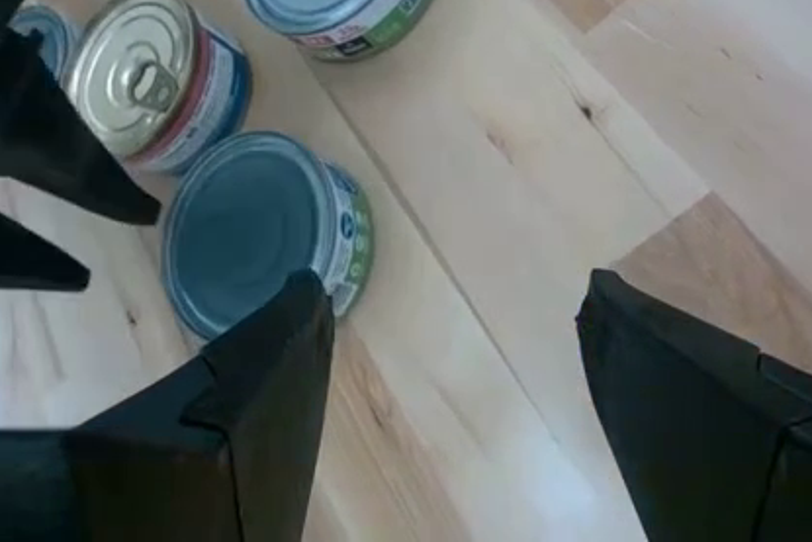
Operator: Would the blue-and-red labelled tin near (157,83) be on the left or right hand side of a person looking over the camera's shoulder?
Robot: left
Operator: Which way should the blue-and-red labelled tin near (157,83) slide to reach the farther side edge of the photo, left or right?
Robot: right
